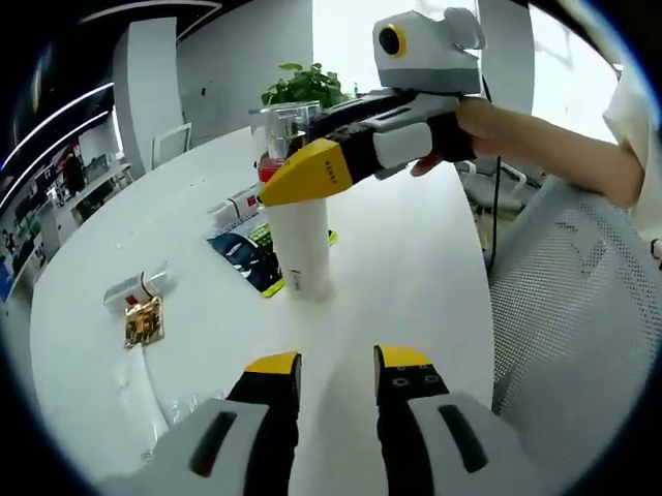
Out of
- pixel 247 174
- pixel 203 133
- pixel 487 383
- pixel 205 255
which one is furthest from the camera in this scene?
pixel 203 133

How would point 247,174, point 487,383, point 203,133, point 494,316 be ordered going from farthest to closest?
point 203,133 → point 247,174 → point 494,316 → point 487,383

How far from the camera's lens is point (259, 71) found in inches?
73.56

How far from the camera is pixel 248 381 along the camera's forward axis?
0.224 ft

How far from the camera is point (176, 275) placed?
226 millimetres

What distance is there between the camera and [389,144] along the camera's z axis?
0.333 ft

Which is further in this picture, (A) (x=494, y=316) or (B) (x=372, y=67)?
(B) (x=372, y=67)

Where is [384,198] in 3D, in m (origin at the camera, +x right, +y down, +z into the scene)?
(0.081, -0.081, 0.354)

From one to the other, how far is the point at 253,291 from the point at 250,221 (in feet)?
0.421

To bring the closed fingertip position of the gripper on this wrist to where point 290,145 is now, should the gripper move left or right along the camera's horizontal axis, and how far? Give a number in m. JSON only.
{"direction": "left", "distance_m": 0.024}

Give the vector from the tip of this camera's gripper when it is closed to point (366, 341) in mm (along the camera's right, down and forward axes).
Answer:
(28, 29, 47)

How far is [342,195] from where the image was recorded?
0.364 metres

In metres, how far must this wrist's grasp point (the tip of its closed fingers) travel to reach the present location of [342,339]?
0.056

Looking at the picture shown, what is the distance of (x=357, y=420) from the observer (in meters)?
0.120

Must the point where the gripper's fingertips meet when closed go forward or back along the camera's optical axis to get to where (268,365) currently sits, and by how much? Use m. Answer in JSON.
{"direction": "back", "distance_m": 0.040}

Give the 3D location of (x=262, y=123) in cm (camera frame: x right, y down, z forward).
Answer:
(-4.3, -7.3, 10.9)

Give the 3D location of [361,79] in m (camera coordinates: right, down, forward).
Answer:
(0.263, -1.732, 1.752)

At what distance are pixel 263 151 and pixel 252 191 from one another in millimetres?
228

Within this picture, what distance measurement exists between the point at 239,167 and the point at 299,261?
46.6 cm

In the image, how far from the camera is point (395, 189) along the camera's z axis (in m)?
0.384

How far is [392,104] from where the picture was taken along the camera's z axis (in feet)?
0.475

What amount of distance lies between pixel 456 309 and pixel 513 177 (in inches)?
83.21

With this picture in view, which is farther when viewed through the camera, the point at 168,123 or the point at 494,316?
the point at 168,123

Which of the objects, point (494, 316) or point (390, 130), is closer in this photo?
point (390, 130)

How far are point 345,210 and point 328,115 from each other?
0.186 meters

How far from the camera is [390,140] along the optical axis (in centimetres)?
10.0

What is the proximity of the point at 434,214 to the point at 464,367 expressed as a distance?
23.9cm
